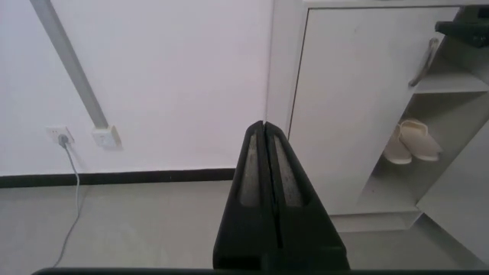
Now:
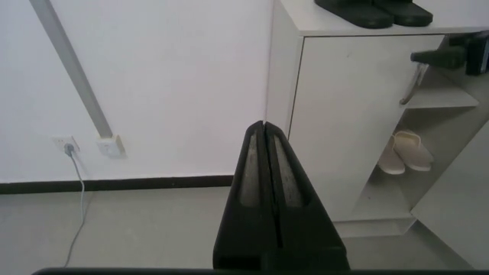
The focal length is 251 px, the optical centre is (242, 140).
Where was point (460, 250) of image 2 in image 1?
[469, 243]
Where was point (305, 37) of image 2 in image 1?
[309, 9]
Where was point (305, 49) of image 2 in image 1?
[309, 24]
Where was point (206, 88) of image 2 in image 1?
[205, 76]
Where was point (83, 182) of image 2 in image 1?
[78, 176]
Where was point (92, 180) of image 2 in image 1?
[88, 173]
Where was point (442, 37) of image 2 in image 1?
[456, 9]
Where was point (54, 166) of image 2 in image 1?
[48, 159]
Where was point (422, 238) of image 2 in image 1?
[428, 233]
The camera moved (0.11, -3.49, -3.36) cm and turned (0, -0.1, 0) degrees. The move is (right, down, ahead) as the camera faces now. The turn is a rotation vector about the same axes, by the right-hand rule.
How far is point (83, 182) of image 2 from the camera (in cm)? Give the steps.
Match in image 1: (78, 176)
Lens distortion: small
Corrected for the turn = (78, 176) rotated by (0, 0.1, 0) degrees = (79, 176)
Shift in y = 176 - 182 = -6 px, too small to triangulate
Estimated depth ≈ 117.5 cm
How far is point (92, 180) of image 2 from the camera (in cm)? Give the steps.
Match in image 1: (88, 173)
Lens distortion: small
Corrected for the turn = (88, 173) rotated by (0, 0.1, 0) degrees = (89, 173)
Shift in y = 173 - 180 = -7 px, too small to triangulate
Estimated depth ≈ 117.0 cm
